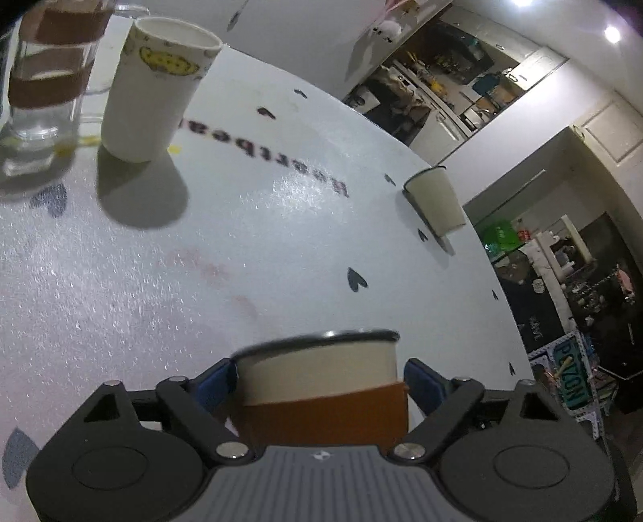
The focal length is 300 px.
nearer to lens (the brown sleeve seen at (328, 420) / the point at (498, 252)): the brown sleeve seen at (328, 420)
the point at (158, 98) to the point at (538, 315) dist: 176.8 cm
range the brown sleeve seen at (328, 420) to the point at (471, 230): 71.5 cm
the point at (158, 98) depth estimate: 13.5 cm
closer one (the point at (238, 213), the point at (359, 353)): the point at (359, 353)
